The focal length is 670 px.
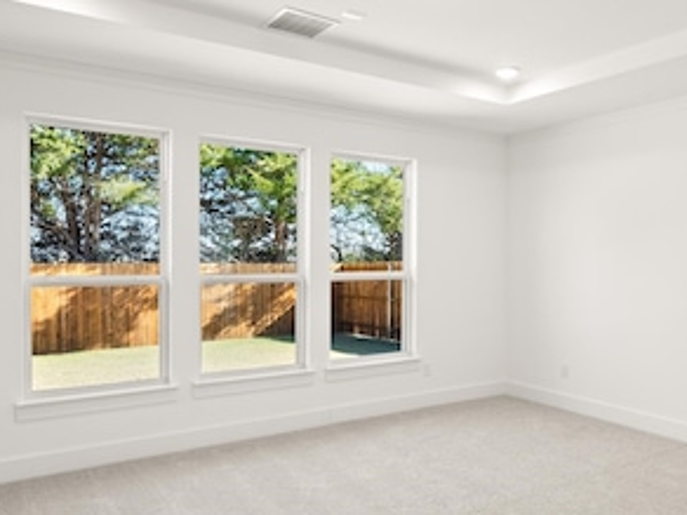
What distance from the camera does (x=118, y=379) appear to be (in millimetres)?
4515

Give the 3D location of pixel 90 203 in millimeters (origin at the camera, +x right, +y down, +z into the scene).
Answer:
(-1583, -346, 4409)

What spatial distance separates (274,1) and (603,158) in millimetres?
3044

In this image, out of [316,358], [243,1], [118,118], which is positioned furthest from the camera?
[316,358]

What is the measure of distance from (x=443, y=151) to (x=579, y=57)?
1.73 m

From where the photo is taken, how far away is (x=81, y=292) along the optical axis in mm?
4376

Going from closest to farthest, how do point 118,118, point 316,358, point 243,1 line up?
1. point 243,1
2. point 118,118
3. point 316,358

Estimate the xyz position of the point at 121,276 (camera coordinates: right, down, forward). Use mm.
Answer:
(-1414, 120, 4470)

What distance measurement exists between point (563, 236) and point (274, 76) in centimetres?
280

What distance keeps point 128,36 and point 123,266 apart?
1.52 meters

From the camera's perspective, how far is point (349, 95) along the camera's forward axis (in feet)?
15.7

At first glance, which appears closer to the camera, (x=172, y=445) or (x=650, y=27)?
(x=650, y=27)

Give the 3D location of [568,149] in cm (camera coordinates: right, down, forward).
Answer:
(192, -92, 551)

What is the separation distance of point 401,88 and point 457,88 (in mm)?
442

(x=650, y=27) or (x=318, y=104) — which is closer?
(x=650, y=27)

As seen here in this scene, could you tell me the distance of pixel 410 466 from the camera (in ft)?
13.5

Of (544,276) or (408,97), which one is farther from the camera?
(544,276)

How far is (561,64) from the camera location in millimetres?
4396

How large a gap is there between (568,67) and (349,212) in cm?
203

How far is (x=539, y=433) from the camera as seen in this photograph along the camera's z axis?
15.7 ft

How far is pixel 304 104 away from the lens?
16.5ft

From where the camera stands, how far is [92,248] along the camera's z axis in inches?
173

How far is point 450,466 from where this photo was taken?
410 centimetres
